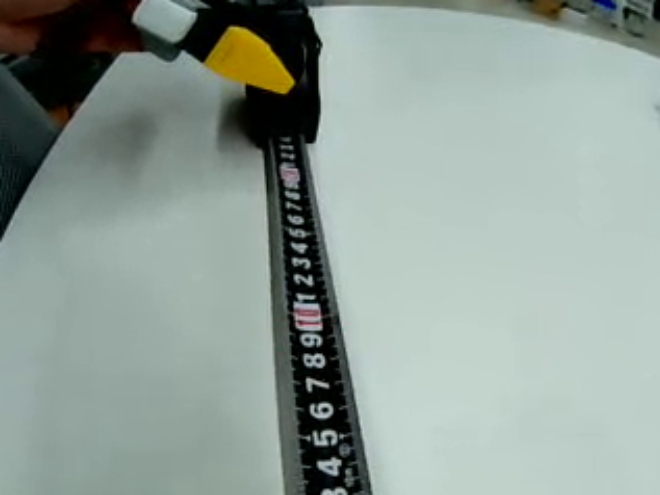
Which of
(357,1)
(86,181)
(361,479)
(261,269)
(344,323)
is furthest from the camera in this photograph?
(357,1)

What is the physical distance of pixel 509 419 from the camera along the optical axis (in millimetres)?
145

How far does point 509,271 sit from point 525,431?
0.266 ft

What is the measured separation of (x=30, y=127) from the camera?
0.317 meters

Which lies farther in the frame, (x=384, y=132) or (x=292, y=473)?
(x=384, y=132)

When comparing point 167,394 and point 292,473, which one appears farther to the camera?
point 167,394

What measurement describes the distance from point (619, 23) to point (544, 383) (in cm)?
438.4

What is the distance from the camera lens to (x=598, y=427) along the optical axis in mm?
141

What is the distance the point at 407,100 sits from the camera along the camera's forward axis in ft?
1.045

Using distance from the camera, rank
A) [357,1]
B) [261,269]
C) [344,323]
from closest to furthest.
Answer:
[344,323], [261,269], [357,1]

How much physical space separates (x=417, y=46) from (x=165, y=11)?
0.288m

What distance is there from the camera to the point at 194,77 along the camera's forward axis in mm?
361

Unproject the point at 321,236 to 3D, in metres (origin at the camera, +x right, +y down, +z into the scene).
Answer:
(-0.004, -0.005, 0.203)

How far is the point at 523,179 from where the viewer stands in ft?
0.829

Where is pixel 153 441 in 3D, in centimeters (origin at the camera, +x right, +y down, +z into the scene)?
(-6.5, 6.8, 13.9)

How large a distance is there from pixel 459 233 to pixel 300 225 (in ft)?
0.256

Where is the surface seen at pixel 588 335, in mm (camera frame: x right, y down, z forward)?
(117, 35, 173)

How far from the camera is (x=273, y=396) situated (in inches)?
6.04

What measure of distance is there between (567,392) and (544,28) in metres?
0.617

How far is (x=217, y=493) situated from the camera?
127 millimetres

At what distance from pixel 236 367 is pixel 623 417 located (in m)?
0.161

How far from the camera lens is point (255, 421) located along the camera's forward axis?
0.146 metres

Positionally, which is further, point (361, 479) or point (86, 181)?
point (86, 181)
